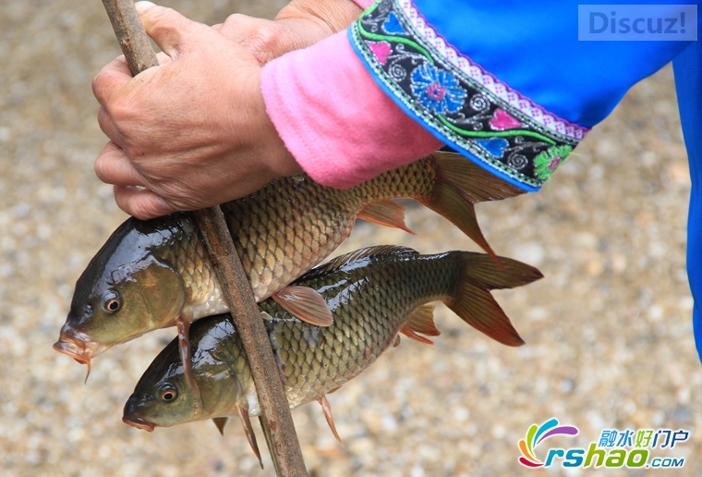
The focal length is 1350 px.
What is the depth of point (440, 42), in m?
0.667
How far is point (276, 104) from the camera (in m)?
0.689
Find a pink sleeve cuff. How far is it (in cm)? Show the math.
Location: (339, 115)
Edges: (271, 61), (402, 165)
Apparent span = sqrt((402 - 271)^2 + (165 - 61)^2) = 167 px
True span: about 8.5 cm
Depth = focal length * true span / apparent span = 1350 * 8.5 / 167 = 68.7 cm
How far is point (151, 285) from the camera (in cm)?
75.3
